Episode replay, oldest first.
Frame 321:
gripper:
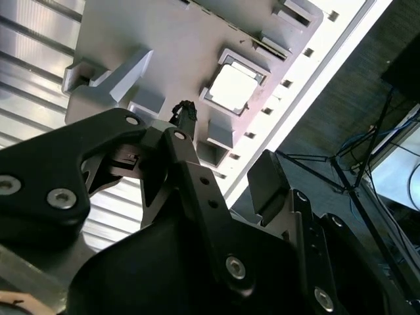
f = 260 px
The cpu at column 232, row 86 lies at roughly 286 mm from the camera.
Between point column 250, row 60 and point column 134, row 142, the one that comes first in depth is point column 134, row 142.
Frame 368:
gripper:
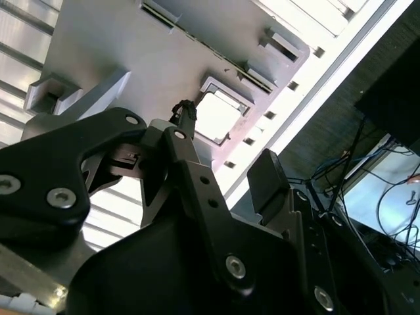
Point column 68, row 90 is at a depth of 259 mm.
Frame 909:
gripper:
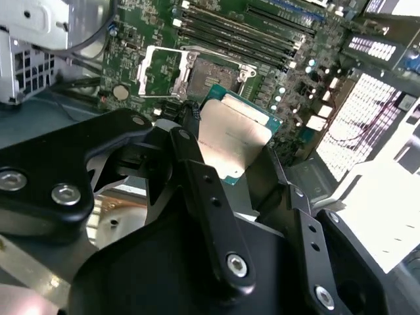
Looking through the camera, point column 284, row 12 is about 305 mm away.
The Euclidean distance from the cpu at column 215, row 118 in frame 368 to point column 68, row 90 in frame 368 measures 151 mm.
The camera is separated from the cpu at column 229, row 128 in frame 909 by 149 mm.
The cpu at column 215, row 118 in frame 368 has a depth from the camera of 272 mm.
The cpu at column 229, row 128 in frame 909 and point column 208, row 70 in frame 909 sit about 214 mm from each other.
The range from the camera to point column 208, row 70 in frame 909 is 339 mm.
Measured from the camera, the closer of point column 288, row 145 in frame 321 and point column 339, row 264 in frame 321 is point column 339, row 264 in frame 321.
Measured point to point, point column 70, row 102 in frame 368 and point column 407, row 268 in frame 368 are 2093 mm apart.
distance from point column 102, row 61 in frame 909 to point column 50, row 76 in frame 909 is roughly 75 mm
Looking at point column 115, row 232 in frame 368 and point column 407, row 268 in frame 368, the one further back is point column 407, row 268 in frame 368.
